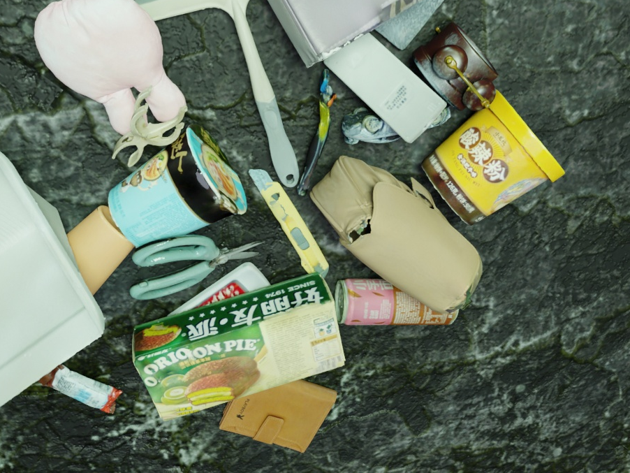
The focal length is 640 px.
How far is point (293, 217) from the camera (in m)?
0.761
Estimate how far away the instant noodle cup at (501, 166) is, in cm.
71.4
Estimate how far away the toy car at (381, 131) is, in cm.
70.9
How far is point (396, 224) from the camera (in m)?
0.662
